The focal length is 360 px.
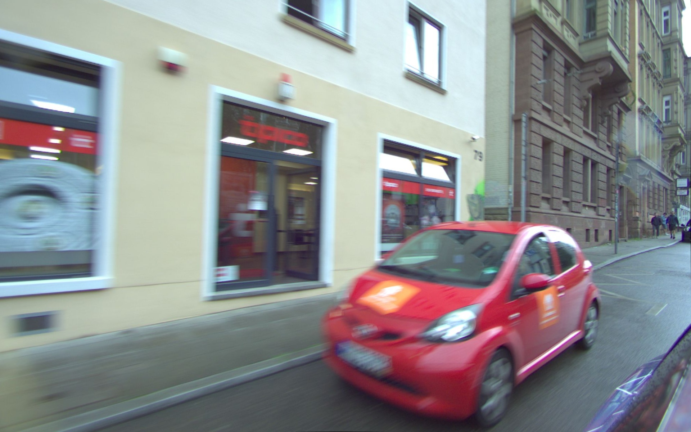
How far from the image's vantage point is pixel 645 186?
2287 cm

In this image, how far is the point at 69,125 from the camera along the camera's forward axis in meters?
4.01

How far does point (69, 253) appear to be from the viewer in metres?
4.01

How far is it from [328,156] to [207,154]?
2229 mm

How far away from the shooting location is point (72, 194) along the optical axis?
4.06 m

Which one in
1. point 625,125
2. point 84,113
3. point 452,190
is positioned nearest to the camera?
point 84,113

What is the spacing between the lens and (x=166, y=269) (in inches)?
182

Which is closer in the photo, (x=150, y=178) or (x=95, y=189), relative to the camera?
(x=95, y=189)

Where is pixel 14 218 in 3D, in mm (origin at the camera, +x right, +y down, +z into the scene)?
(-3416, 68, 3734)

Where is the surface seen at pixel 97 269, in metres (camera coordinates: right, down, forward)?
(-2.82, 0.64, 4.14)

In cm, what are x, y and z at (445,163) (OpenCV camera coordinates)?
(304, -135, 1042)

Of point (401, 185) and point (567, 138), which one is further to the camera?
point (567, 138)

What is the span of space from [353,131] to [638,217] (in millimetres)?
24156

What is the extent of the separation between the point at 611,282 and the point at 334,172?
681 cm

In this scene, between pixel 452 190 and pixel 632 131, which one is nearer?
pixel 452 190

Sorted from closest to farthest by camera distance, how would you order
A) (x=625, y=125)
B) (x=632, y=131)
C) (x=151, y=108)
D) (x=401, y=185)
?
1. (x=151, y=108)
2. (x=401, y=185)
3. (x=625, y=125)
4. (x=632, y=131)

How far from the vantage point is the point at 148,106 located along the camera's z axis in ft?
14.8

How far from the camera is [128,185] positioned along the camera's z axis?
172 inches

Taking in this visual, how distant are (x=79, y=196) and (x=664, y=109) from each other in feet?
125

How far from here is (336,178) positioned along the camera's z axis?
21.3ft

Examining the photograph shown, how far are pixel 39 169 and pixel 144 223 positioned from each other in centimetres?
117

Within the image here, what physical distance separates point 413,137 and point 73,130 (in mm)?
6080

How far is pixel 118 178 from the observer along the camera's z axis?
4310 millimetres
